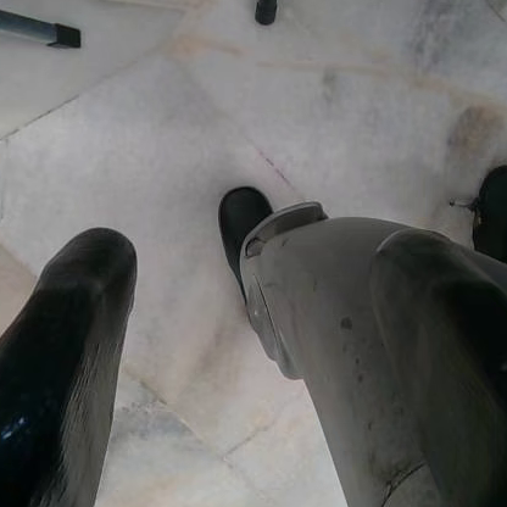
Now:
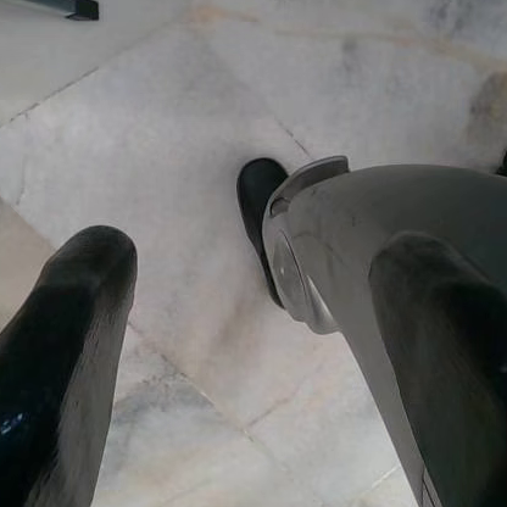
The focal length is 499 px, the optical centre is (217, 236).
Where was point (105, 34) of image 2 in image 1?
[87, 62]
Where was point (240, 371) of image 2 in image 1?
[220, 398]
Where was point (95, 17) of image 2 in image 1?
[77, 45]
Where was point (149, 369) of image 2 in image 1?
[128, 396]
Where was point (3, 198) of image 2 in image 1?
out of view
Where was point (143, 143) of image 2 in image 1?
[124, 170]
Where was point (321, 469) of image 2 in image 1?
[300, 497]
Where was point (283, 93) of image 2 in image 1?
[264, 122]
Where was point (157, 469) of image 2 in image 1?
[136, 497]
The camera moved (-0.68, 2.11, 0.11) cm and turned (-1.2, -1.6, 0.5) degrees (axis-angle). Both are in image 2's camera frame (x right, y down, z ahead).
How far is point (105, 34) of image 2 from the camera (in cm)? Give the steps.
Match in image 1: (87, 62)
Lens distortion: small
Corrected for the turn = (87, 62) rotated by (1.2, 1.6, -0.5) degrees = (99, 53)
Parallax in y = 53 - 34 = 19 px
Pixels from centre = 53 - 236 = -183 px
Depth = (focal length * move down - pixels from centre * move ahead) / parallax = (499 * 2.11 - (-183) * 0.11) / 19 = (1052.89 - (-20.13)) / 19 = 1073.02 / 19 = 56.5 cm
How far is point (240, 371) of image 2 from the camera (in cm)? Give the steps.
Match in image 1: (220, 398)
Lens distortion: small
Corrected for the turn = (220, 398) rotated by (1.2, 1.6, -0.5) degrees = (235, 387)
Parallax in y = 387 - 371 = 16 px
Pixels from centre = 387 - 236 = 151 px
Depth = (focal length * move down - pixels from centre * move ahead) / parallax = (499 * 2.11 - 151 * 0.11) / 16 = (1052.89 - 16.61) / 16 = 1036.28 / 16 = 64.8 cm
